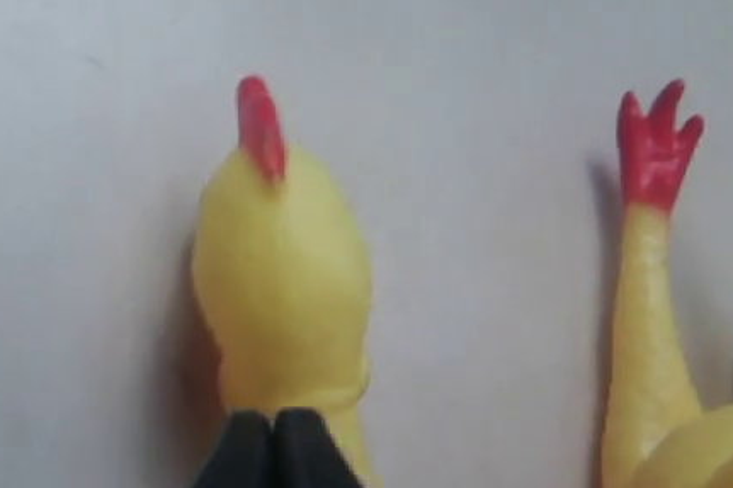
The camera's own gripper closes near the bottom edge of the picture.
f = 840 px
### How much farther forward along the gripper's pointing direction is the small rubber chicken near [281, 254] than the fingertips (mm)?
51 millimeters.

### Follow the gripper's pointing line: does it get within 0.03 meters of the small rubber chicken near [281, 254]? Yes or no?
Yes.

